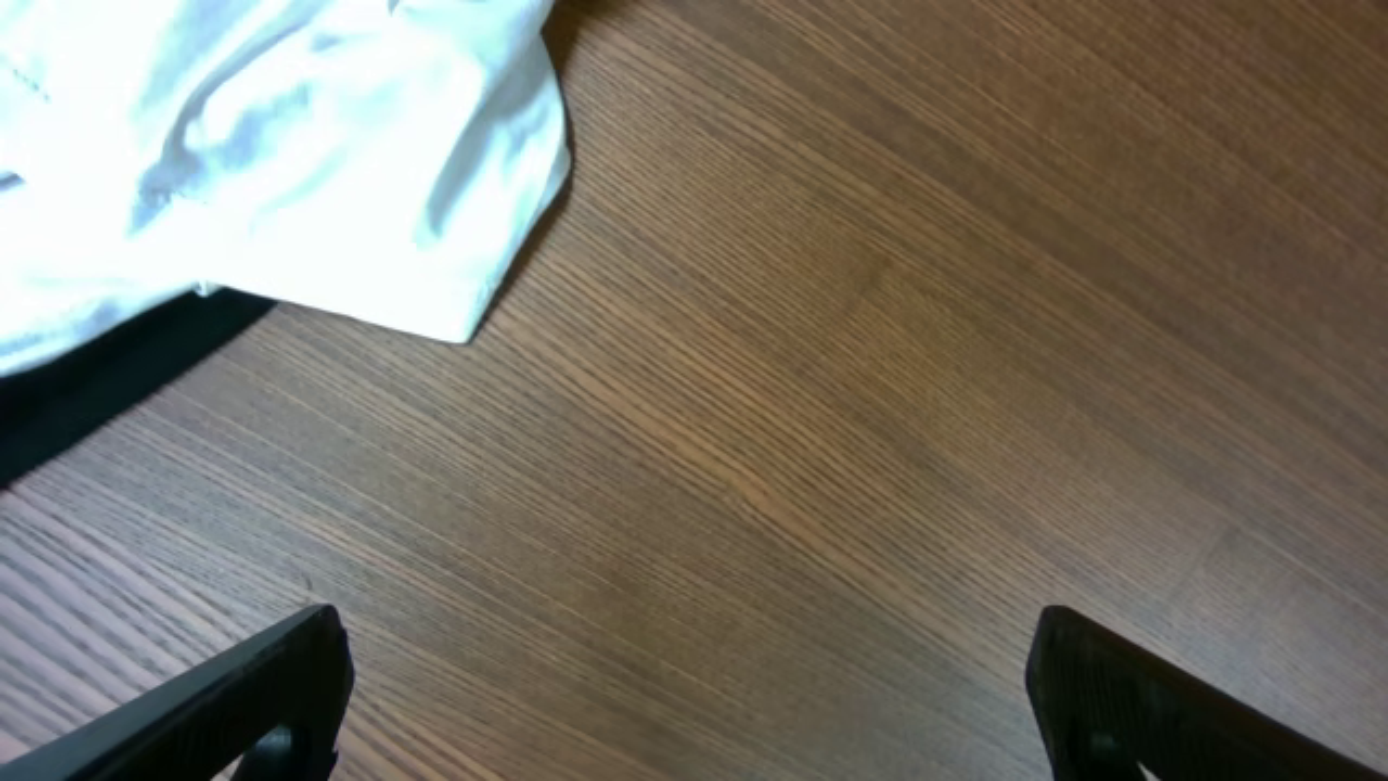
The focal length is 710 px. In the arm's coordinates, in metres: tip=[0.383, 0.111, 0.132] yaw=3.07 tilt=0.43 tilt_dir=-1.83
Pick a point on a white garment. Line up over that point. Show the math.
White garment: at (296, 150)
Spot straight below the gripper: (653, 478)
Offset right in the image: about -0.101 m
Offset up in the image: about 0.096 m
Image right, in the arm's axes = (cos(yaw), sin(yaw)) = (cos(3.07), sin(3.07)) = (-0.997, 0.072)
Image up, in the arm's axes = (-sin(yaw), cos(yaw)) = (-0.072, -0.997)
Move = offset right * image right + offset up * image up = -0.101 * (-0.997, 0.072) + 0.096 * (-0.072, -0.997) = (0.094, -0.103) m
Goal = tip + move = (0.383, 0.111) + (0.094, -0.103) = (0.477, 0.008) m
Length of the move = sqrt(0.094^2 + (-0.103)^2) = 0.139 m
Lined up already (within 0.02 m)? 0.139 >= 0.02, so no
